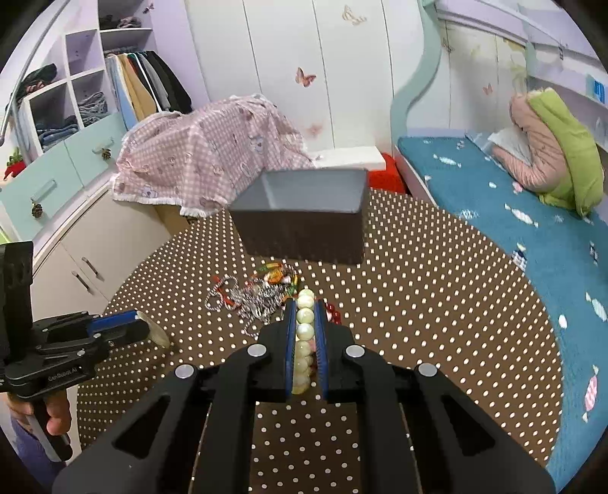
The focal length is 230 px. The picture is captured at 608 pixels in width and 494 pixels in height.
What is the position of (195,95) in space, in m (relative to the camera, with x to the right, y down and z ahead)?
(-0.675, -0.955, 1.128)

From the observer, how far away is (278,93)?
1198 millimetres

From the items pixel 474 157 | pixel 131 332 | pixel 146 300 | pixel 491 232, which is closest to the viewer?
pixel 131 332

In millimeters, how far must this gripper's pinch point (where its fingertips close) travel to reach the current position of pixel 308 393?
79

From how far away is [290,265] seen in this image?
0.860 feet

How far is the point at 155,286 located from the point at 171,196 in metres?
0.764

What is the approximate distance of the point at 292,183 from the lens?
264 millimetres

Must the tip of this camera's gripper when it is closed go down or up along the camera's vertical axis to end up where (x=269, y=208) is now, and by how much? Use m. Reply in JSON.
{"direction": "up", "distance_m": 0.075}

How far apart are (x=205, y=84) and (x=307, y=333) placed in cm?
159.5

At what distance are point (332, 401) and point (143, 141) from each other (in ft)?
4.076

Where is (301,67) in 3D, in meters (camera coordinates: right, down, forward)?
(-0.012, -1.055, 1.075)

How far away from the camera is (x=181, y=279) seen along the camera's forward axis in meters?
0.276

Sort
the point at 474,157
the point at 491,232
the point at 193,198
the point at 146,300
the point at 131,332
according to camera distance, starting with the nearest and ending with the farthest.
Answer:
the point at 131,332, the point at 146,300, the point at 491,232, the point at 193,198, the point at 474,157

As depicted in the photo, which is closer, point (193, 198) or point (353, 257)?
point (353, 257)

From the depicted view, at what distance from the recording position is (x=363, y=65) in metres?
1.026

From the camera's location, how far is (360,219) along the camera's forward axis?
0.673 feet

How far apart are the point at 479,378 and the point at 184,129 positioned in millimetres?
940

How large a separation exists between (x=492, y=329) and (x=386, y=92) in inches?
56.41

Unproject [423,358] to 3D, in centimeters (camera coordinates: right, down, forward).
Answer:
(9.6, 8.8, 15.5)

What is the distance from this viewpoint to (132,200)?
804mm

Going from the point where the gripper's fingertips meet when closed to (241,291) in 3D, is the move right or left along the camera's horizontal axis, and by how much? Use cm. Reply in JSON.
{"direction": "left", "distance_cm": 6.3}

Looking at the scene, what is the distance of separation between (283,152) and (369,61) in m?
0.770

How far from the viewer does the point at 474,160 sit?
96.1cm

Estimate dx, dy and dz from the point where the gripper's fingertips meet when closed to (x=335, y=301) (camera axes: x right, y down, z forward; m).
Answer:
(0.029, 0.014, 0.086)

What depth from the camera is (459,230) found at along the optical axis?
24.9 centimetres

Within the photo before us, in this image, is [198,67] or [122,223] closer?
[122,223]
